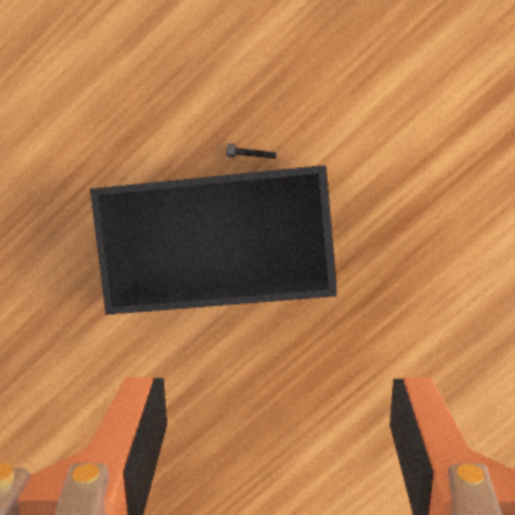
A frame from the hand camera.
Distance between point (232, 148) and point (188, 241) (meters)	0.039
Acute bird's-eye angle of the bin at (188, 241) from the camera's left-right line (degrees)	6
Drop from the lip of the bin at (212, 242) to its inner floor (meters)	0.026
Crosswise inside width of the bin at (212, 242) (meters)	0.039
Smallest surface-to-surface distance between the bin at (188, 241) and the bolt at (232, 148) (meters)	0.005
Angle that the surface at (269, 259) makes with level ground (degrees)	0
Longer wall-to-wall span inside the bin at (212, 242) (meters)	0.076
